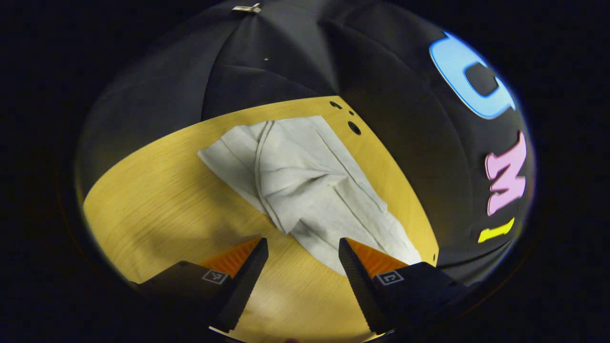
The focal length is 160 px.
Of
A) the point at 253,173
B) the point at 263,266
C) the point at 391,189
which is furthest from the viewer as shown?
the point at 391,189

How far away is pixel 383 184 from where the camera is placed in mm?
356

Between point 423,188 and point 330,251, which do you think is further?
point 423,188

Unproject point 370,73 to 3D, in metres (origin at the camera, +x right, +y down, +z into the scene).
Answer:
(0.210, -0.365, 0.350)

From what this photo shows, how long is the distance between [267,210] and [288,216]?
0.03m

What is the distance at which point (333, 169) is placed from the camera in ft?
0.82

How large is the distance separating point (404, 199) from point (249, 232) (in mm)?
467

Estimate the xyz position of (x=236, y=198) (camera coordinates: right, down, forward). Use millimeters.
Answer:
(-70, 28, 144)

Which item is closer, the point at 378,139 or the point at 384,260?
the point at 384,260

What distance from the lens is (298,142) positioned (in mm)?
234

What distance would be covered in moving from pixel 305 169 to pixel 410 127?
43.1 centimetres

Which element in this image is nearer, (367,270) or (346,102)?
(367,270)

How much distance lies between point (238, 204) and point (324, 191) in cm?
12.2

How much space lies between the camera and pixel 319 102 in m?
0.37

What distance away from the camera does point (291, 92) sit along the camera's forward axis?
47.1 cm

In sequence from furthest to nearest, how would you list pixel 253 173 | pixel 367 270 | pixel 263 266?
pixel 253 173 > pixel 263 266 > pixel 367 270

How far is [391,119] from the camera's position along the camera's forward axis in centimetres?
42.8

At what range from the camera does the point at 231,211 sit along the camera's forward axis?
134 millimetres

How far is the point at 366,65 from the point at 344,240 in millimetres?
533

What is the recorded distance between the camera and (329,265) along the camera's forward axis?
0.16 m

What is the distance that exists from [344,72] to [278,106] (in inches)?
14.02

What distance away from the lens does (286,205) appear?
6.57 inches

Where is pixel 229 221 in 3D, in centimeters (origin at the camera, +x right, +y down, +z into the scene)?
(-7.2, 5.2, 12.8)
